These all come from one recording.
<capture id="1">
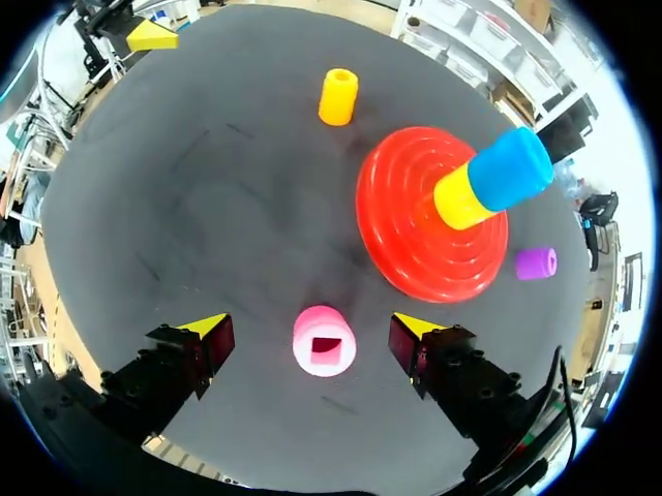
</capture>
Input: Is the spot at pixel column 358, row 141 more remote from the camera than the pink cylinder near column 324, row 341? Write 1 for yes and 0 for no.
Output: 1
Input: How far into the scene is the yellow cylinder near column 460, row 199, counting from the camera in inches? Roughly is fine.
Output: 5 inches.
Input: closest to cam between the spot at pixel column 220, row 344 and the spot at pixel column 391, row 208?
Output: The spot at pixel column 220, row 344.
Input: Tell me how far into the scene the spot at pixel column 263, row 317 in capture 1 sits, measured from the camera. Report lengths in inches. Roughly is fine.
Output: 6 inches.
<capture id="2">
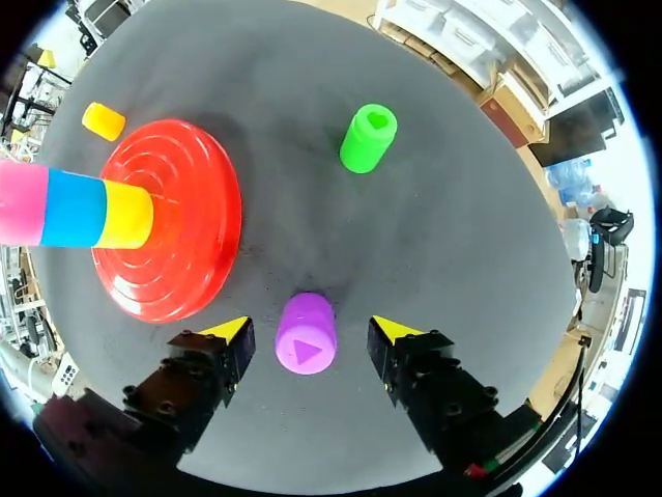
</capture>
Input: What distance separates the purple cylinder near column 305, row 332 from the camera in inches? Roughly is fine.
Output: 4 inches.
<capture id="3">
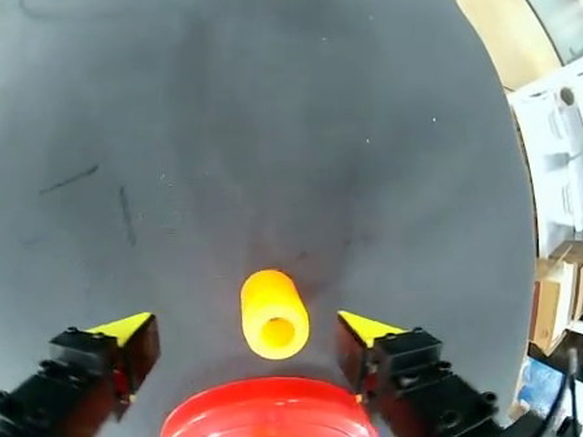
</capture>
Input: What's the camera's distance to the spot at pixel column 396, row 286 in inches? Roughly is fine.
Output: 6 inches.
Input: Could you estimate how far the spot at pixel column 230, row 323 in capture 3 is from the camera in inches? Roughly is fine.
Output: 6 inches.
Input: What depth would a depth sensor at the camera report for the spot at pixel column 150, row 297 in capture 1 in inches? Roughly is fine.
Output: 6 inches.
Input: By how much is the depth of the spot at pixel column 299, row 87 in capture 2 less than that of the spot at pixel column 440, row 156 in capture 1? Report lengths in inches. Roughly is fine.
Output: 1 inch.
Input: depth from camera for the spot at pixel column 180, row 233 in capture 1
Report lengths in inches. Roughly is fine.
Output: 6 inches.
